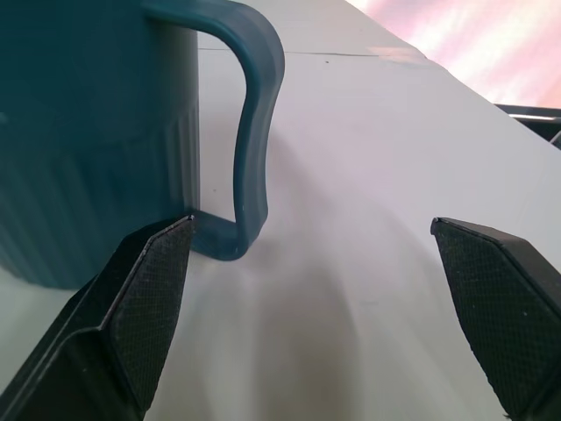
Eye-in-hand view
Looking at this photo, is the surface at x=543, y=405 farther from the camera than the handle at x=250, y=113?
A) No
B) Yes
A) No
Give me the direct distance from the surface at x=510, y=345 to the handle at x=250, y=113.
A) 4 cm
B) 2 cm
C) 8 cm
C) 8 cm
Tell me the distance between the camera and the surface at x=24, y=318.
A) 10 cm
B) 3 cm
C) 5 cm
A) 10 cm
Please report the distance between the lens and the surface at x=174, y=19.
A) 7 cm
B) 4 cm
A) 7 cm
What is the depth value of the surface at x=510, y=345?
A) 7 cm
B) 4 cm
A) 7 cm
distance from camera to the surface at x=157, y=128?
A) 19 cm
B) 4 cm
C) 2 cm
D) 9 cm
D) 9 cm
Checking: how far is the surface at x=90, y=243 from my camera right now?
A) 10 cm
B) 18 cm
A) 10 cm
